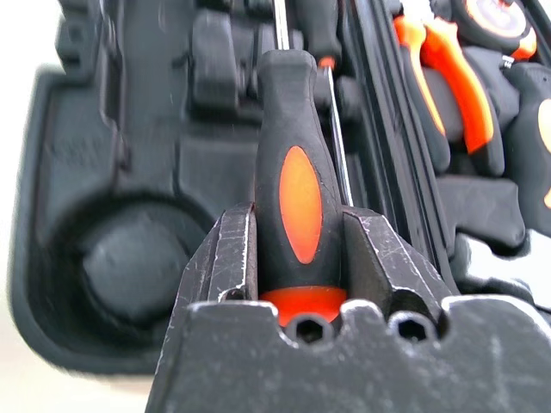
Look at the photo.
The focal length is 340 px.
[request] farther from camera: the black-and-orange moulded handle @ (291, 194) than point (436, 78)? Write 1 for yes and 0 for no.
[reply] 0
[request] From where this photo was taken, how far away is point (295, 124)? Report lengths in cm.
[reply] 9.6
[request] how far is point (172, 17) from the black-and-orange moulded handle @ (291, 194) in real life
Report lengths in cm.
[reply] 14.1
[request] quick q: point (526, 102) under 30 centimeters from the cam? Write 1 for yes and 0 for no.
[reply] 1
